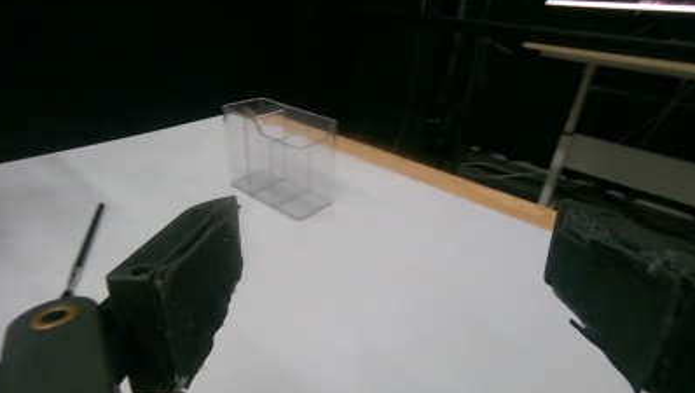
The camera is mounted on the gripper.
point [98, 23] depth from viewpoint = 0.80m
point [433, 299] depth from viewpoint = 0.32m
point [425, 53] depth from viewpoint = 1.48m
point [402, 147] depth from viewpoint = 1.65m
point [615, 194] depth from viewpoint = 1.81m
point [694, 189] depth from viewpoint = 1.30m
